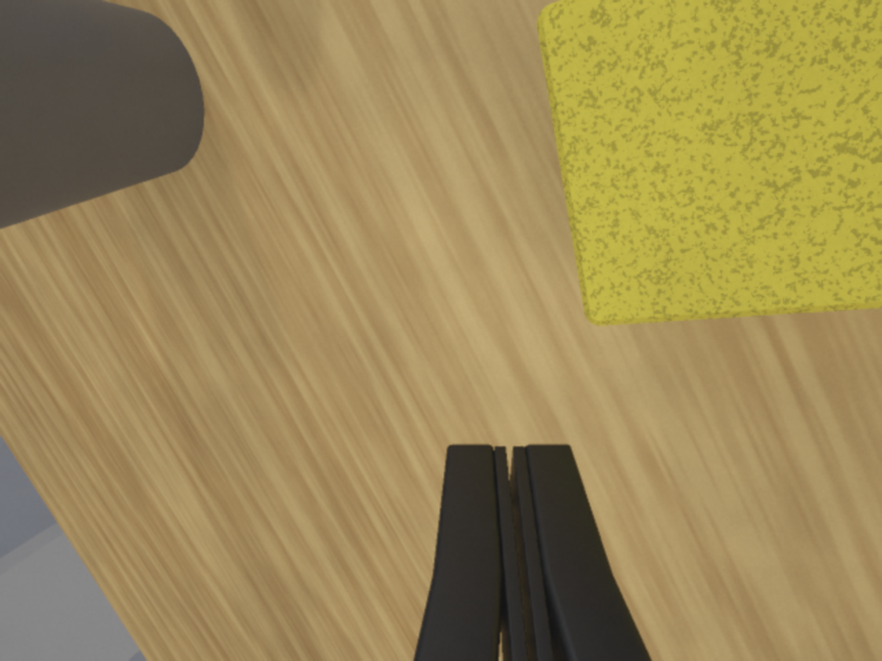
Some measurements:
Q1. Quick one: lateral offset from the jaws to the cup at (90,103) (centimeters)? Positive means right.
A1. -11.5

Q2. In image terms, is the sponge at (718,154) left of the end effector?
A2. nope

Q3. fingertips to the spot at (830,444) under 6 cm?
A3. nope

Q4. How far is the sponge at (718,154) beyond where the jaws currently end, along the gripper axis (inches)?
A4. 1.7

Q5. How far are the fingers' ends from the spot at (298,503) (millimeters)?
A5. 193

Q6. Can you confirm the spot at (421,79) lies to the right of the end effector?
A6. nope

